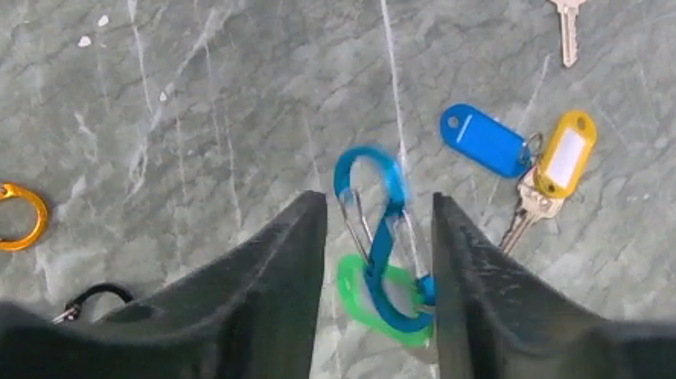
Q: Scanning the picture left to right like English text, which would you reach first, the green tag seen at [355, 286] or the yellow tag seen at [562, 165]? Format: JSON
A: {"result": "the green tag"}
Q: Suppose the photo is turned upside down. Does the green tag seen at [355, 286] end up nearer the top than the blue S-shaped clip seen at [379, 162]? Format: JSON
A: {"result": "yes"}
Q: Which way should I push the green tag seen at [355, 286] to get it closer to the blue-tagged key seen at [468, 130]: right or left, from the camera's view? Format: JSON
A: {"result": "right"}
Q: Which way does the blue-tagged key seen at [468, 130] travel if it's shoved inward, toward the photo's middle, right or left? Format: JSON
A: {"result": "left"}
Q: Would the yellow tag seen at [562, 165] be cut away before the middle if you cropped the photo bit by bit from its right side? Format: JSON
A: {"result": "yes"}
